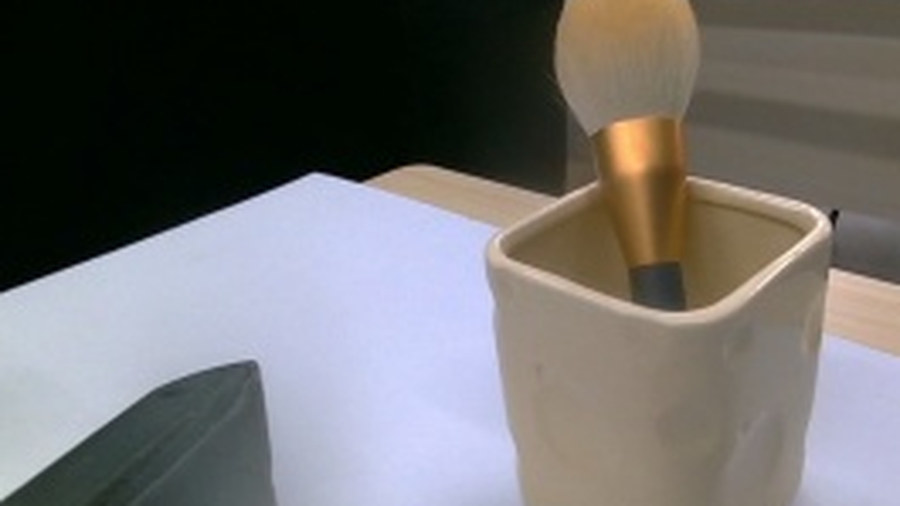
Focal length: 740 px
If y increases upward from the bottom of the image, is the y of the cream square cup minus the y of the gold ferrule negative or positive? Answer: Negative.
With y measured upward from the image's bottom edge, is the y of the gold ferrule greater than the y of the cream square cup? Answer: Yes.
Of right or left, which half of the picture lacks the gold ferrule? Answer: Left.
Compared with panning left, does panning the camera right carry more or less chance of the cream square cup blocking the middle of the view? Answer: More.
